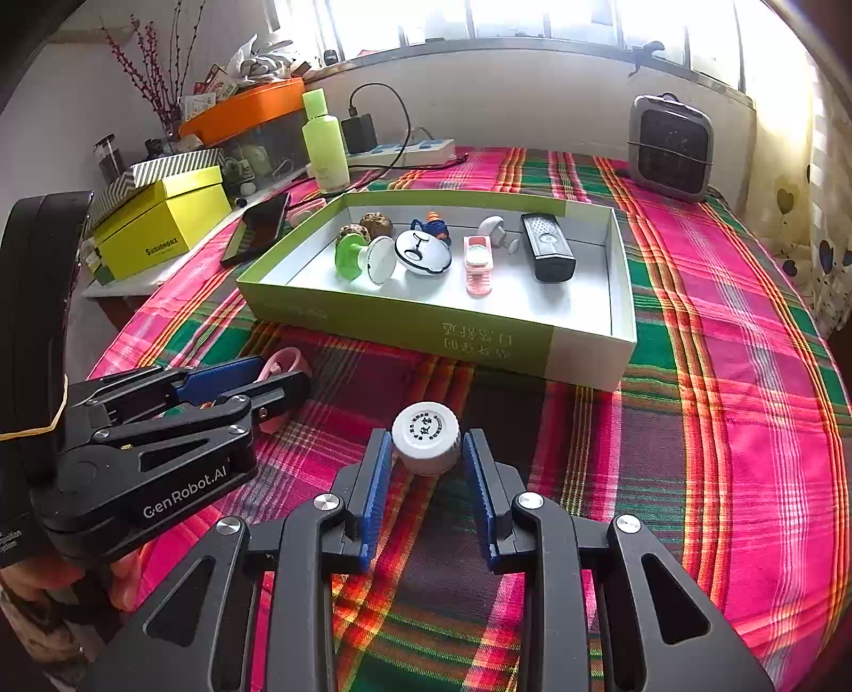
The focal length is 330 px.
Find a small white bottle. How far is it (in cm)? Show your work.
Location: (426, 436)
Edges: (426, 401), (426, 476)
Span in the image = 476 - 401 = 75 px
Physical span: about 2.9 cm
Depth = focal length * physical span / span in the image = 330 * 2.9 / 75 = 12.8 cm
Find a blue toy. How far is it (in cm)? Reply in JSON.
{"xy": [434, 227], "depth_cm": 23.8}
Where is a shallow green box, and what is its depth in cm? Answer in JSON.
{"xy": [372, 319], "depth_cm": 17.1}
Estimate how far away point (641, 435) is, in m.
0.125
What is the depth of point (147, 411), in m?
0.120
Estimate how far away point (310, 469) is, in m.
0.141
